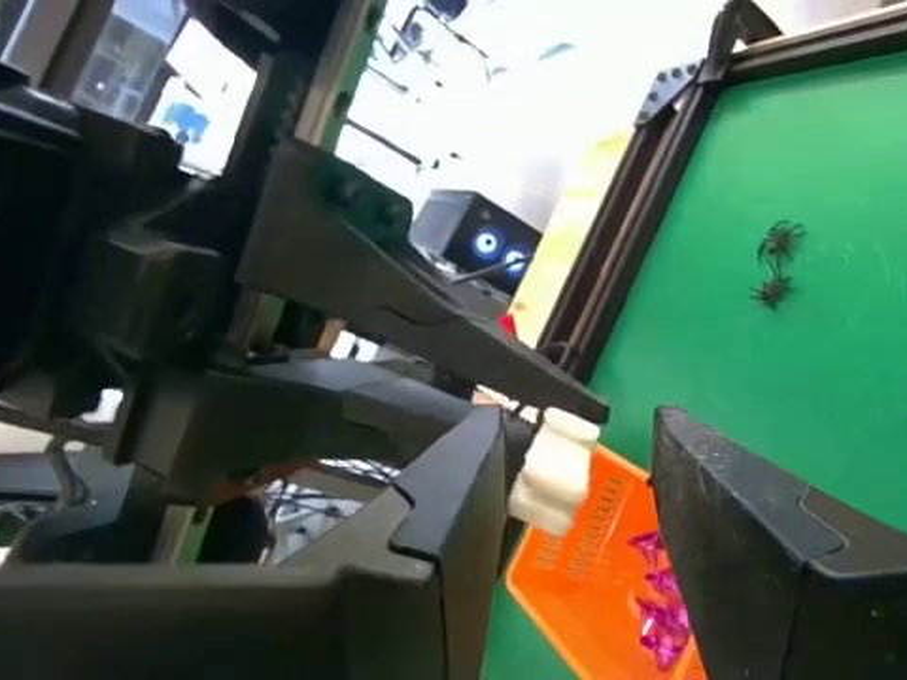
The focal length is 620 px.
Give me the fingertip distance to the orange tray near (577, 575).
The distance separating the orange tray near (577, 575) from the fingertips is 34.8 cm.
left or right of the jaws: the spider near (787, 233)
The lateral correction needed for the spider near (787, 233) is to the right.
What's the remaining forward stroke to the spider near (787, 233)?
The remaining forward travel before the fingers are even with the spider near (787, 233) is 31.4 cm.
